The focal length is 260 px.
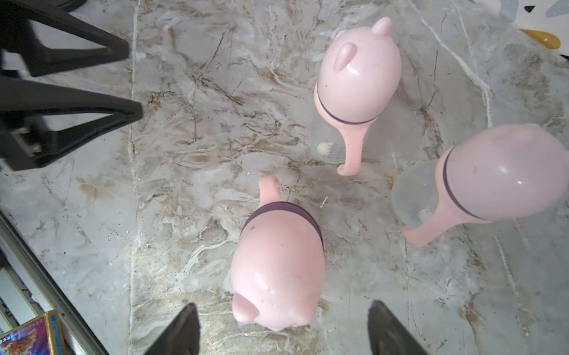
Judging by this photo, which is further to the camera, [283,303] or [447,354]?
[447,354]

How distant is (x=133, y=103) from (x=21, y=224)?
0.313 m

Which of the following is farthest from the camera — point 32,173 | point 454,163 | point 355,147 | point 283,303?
point 32,173

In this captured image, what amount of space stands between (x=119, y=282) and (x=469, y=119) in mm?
523

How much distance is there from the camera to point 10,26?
6.84 inches

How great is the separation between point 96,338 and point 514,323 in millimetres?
511

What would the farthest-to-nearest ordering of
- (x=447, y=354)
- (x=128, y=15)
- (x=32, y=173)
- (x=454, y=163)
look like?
(x=128, y=15) → (x=32, y=173) → (x=447, y=354) → (x=454, y=163)

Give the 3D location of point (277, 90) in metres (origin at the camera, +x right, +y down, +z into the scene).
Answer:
(-0.010, -0.124, 0.385)

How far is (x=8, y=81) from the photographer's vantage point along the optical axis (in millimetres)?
148

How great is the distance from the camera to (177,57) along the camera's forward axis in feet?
1.321

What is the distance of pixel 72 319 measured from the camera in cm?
33.3

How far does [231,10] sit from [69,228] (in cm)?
38.9

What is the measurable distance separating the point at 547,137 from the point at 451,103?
23.0 cm

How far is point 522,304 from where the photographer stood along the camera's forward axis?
314mm

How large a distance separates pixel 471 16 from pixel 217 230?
0.499 metres

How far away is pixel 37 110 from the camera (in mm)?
155

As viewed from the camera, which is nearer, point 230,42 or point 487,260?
point 487,260

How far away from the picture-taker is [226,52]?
402 millimetres

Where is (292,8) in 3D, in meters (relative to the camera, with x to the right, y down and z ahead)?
(0.014, -0.260, 0.416)

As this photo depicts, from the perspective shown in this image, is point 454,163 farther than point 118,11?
No

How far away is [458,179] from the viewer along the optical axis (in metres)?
0.201

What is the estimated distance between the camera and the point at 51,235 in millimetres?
351

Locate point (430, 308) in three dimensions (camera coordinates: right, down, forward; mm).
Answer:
(179, 149, 316)
